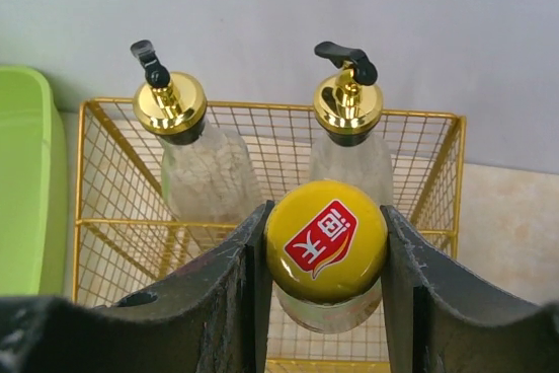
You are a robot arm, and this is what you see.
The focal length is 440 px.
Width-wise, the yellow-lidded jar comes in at 1.2 inches.
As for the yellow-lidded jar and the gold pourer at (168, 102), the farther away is the gold pourer.
